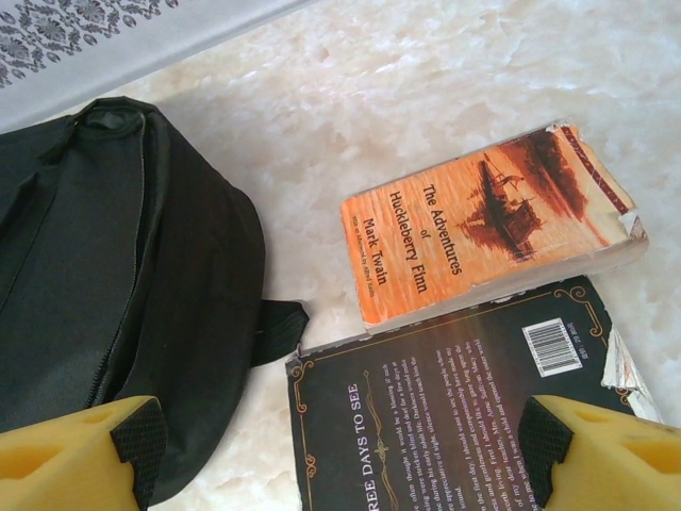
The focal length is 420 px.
Question: How far does the camera sit from point (x=531, y=56)? Answer in a sentence.
Answer: Point (x=531, y=56) has a depth from the camera of 338 millimeters.

Question: What is the distance between the camera and point (x=79, y=273)? Answer in a sentence.
Answer: Seen from the camera, point (x=79, y=273) lies at a depth of 263 millimeters.

Question: Determine whether point (x=461, y=154) or point (x=238, y=161) is closer to the camera. Answer in a sentence.
Answer: Between point (x=461, y=154) and point (x=238, y=161), the one that comes first in depth is point (x=461, y=154).

Question: What distance separates point (x=568, y=146) from the camera? Answer in a sentence.
Answer: Point (x=568, y=146) sits 277 millimeters from the camera.

